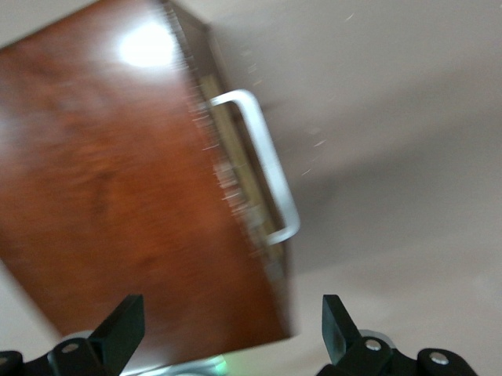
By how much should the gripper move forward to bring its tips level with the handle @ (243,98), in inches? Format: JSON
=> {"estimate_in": 5.3}
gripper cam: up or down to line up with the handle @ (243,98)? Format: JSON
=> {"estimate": "up"}
